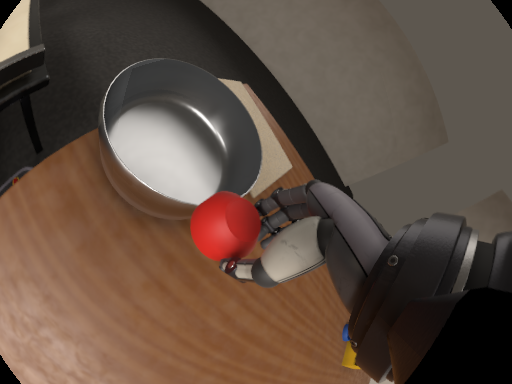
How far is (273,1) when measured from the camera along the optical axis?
2.784m

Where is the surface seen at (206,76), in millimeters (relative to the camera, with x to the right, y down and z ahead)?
(-134, -314, 416)

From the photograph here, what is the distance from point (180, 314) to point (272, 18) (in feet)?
17.877

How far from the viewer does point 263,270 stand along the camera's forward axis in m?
0.088

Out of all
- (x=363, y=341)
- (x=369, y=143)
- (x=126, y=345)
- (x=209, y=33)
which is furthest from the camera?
(x=369, y=143)

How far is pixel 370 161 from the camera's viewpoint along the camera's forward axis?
432.2cm

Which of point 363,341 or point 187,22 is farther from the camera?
point 187,22

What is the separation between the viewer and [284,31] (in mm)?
3261

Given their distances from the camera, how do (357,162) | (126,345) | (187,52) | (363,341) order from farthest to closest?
(357,162) > (187,52) > (126,345) > (363,341)

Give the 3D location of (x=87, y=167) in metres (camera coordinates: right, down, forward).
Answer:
(-0.333, -0.048, 0.250)

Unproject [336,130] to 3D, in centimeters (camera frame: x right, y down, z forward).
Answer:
(211.4, -161.5, 429.8)

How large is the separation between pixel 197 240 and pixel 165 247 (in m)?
0.257

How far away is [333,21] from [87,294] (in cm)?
528.4

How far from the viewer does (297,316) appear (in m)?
0.530

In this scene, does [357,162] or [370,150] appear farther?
[357,162]

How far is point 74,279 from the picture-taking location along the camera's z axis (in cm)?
17.3

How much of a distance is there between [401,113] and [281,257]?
519.0 cm

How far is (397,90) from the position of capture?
9.779 ft

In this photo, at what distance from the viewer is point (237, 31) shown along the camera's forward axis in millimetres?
3610

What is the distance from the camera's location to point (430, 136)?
3086 millimetres

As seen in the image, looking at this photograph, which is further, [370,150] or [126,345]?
[370,150]

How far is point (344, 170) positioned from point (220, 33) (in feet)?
15.830

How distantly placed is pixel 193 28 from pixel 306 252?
3.937 m
